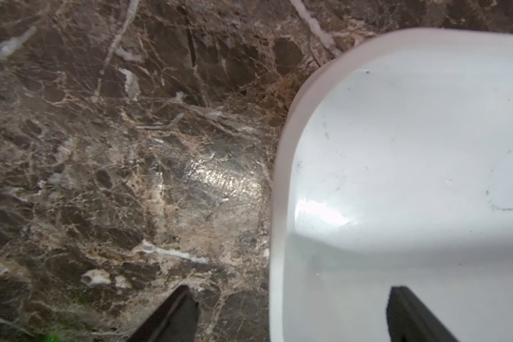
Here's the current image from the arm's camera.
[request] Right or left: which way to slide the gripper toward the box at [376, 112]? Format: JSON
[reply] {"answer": "right"}
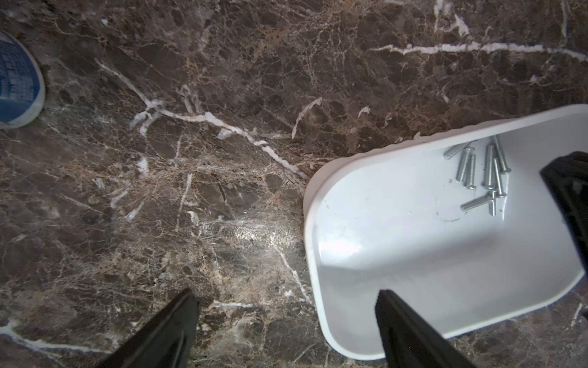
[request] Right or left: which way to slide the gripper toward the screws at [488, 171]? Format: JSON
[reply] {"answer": "right"}
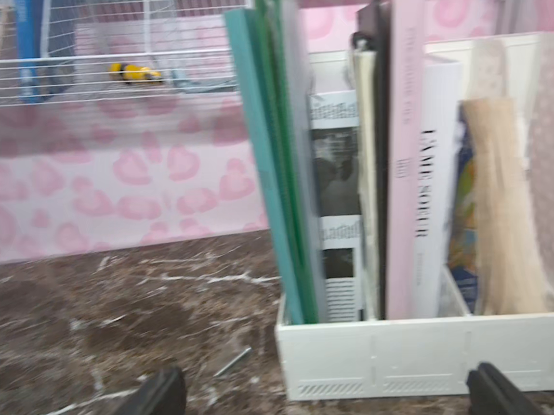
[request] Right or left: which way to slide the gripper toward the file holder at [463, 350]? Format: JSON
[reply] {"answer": "right"}
